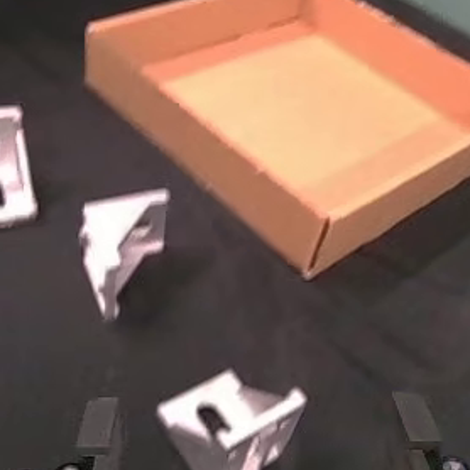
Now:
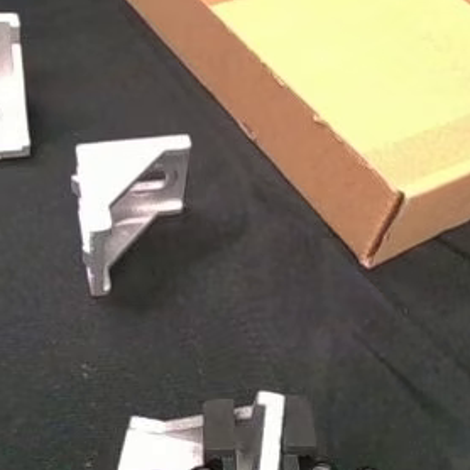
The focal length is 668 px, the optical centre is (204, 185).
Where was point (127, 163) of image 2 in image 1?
[124, 215]
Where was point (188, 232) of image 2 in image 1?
[169, 265]
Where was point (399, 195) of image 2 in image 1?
[326, 220]
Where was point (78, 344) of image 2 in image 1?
[102, 355]
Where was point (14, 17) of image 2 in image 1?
[16, 111]
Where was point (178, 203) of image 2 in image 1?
[160, 243]
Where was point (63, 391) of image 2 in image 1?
[97, 390]
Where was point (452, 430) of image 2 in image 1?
[384, 385]
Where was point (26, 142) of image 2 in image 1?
[32, 208]
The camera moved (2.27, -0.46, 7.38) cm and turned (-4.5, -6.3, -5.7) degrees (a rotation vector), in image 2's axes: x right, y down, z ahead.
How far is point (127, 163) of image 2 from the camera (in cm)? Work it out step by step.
In image 1: (124, 215)
Lens distortion: small
With the camera's turn undone = (124, 215) rotated by (4.5, 6.3, 5.7) degrees = (198, 158)
Disparity in x = 198 - 127 = 71 px
Pixels from centre = 198 - 204 = -6 px
Depth = (focal length * move right - pixels from centre * move ahead) / disparity = (668 * 2.27 - (-6) * 7.38) / 71 = (1516.36 - (-44.28)) / 71 = 1560.64 / 71 = 22.0 cm
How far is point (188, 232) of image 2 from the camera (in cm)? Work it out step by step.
In image 1: (169, 265)
Lens distortion: small
With the camera's turn undone = (169, 265) rotated by (4.5, 6.3, 5.7) degrees = (237, 212)
Disparity in x = 237 - 188 = 49 px
Pixels from centre = 237 - 204 = 33 px
Depth = (focal length * move right - pixels from centre * move ahead) / disparity = (668 * 2.27 - 33 * 7.38) / 49 = (1516.36 - 243.54) / 49 = 1272.82 / 49 = 26.0 cm
